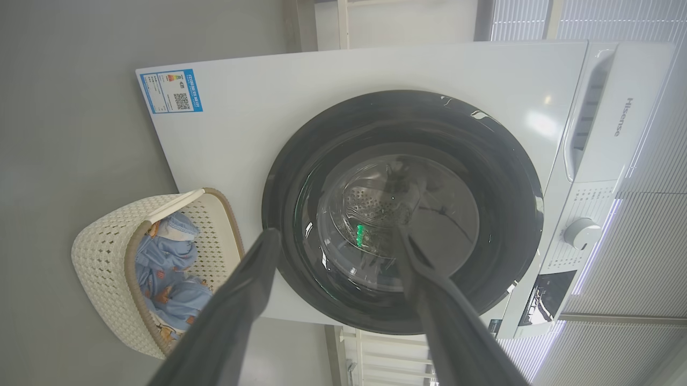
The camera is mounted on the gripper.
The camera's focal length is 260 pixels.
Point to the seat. not in frame
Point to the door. (301, 177)
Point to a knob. (583, 234)
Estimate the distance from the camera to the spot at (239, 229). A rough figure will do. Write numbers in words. five hundred fifty-four millimetres
